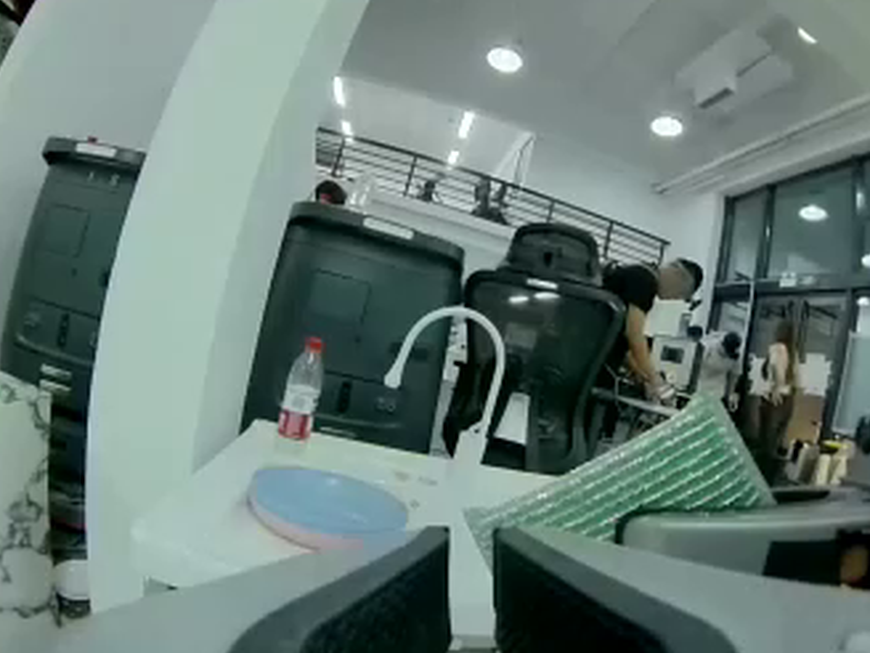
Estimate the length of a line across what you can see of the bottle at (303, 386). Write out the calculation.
Real size ≈ 21.3 cm
Edge pixels: (289, 446), (316, 337)
Size in the image = √((316 − 289)² + (446 − 337)²) = 112 px
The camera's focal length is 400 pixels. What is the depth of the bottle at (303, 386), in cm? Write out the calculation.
Depth = focal length × real size / size in the image = 400 × 21.3 / 112 = 76.1 cm
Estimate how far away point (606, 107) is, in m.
5.783
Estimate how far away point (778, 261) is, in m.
5.273
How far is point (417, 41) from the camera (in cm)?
526.9
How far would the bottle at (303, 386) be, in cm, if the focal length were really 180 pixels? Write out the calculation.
Depth = focal length × real size / size in the image = 180 × 21.3 / 112 = 34.2 cm
